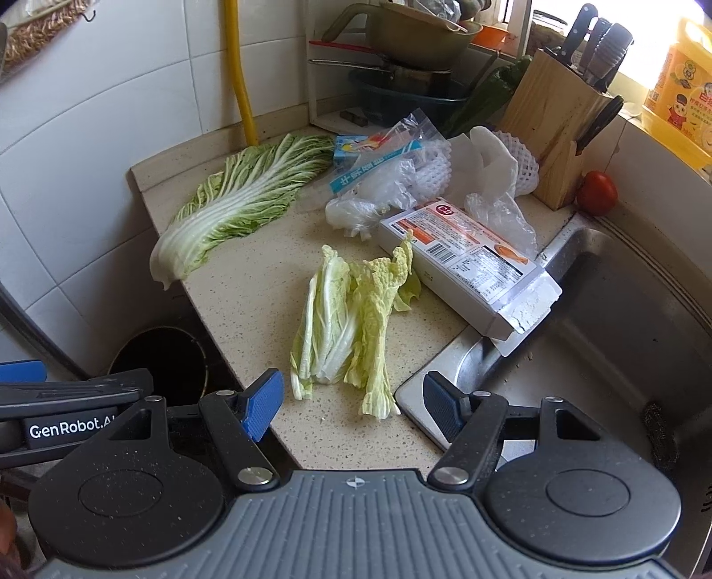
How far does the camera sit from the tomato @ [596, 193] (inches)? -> 14.5 in
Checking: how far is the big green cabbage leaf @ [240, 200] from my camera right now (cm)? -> 35.2 cm
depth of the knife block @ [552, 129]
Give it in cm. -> 34.3 cm
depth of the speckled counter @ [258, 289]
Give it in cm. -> 28.8 cm
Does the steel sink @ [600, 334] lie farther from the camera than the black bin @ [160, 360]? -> no
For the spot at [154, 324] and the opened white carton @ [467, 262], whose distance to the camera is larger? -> the spot at [154, 324]
